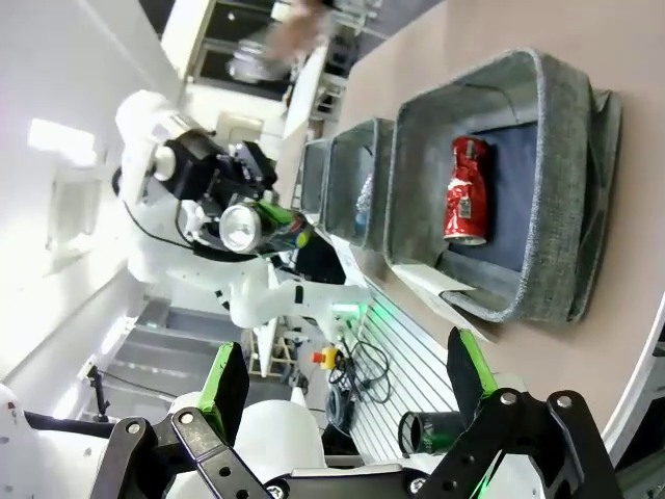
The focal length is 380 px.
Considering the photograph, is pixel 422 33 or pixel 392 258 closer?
pixel 392 258

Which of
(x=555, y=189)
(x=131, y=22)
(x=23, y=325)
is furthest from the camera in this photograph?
(x=131, y=22)

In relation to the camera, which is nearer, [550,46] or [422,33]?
[550,46]

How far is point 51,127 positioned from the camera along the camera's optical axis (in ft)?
7.204

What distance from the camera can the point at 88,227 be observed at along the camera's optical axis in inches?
128.75

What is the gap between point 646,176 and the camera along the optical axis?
0.230 meters

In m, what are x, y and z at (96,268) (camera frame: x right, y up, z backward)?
(-2.581, -0.123, -3.613)

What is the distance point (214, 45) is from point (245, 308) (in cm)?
517.2

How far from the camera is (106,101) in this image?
3.082 m

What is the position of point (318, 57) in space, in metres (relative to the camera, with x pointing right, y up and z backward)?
(-0.085, 1.246, -2.155)

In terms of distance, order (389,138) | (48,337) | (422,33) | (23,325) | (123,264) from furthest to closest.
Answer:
(123,264)
(48,337)
(23,325)
(422,33)
(389,138)

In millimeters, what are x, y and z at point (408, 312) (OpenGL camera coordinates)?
(123, -88, -599)

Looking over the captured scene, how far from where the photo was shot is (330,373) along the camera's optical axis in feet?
4.139

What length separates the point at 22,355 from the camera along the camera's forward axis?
6.888 feet

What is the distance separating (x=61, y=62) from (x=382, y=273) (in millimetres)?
2946

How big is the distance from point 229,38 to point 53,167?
11.849 ft

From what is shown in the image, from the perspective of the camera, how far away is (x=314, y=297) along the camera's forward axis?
115.1 cm

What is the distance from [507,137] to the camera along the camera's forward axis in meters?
0.412

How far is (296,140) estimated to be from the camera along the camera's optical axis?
7.569ft

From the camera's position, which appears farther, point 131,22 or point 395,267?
point 131,22

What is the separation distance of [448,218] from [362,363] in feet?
2.373

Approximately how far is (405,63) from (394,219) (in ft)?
1.531

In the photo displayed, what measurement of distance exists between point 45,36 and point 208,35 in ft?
11.519
